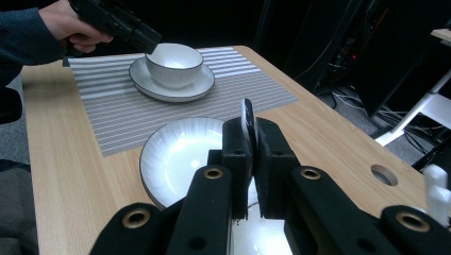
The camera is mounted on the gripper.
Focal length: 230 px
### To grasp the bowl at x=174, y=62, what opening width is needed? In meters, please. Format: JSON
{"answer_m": 0.102}

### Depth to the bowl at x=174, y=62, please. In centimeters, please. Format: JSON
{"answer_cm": 51.3}

